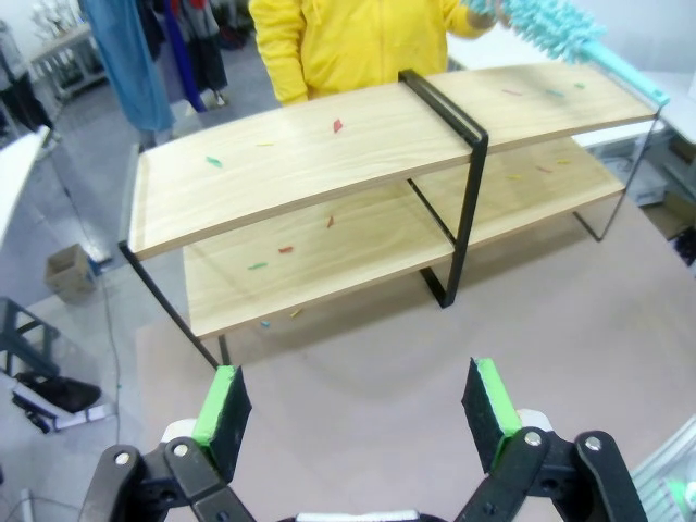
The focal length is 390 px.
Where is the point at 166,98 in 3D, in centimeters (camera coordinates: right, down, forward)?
(-128.9, -119.8, 243.4)

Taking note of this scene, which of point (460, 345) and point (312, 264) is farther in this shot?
point (460, 345)

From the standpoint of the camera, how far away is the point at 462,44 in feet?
4.597

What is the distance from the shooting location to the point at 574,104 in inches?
19.41

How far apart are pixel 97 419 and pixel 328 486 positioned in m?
1.429

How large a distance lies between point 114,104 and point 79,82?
4.310 feet

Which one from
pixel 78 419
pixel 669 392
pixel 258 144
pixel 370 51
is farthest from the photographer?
pixel 78 419

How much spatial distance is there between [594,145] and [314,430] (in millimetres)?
1121

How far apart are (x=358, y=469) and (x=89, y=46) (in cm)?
506.6

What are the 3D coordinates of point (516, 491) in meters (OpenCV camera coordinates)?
(0.038, 0.051, 0.075)

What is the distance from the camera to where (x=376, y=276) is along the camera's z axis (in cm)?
55.9

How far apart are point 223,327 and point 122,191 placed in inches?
91.24

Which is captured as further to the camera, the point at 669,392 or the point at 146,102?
the point at 146,102

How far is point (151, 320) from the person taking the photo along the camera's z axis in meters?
1.660

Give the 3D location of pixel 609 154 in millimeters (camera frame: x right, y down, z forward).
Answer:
(1253, -537, 1554)

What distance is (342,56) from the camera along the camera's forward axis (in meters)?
0.843

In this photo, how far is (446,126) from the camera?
465mm

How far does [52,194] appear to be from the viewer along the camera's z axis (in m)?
2.464

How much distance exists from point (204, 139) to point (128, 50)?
2342 mm

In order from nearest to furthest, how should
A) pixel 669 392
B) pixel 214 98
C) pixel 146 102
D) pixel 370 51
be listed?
pixel 669 392 → pixel 370 51 → pixel 146 102 → pixel 214 98

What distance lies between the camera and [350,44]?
81.9 centimetres

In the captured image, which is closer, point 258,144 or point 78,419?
point 258,144

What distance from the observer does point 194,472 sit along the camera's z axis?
81 millimetres
